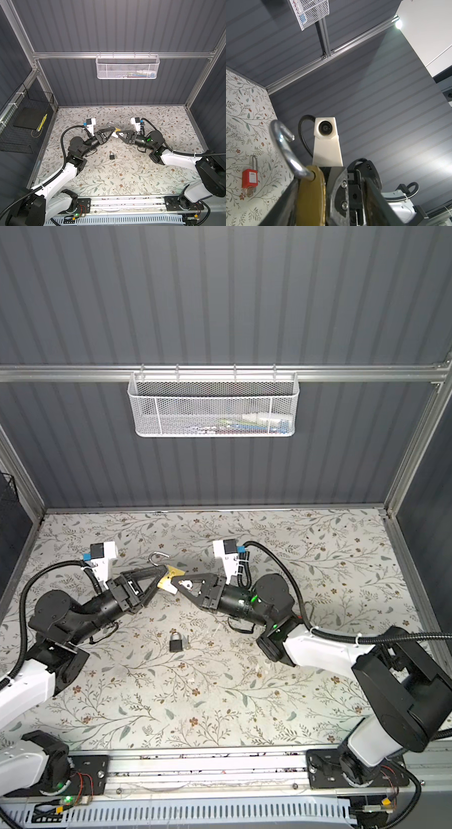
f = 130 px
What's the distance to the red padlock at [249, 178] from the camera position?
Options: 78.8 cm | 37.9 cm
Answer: 37.9 cm
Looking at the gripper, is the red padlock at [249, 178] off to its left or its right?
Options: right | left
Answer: left
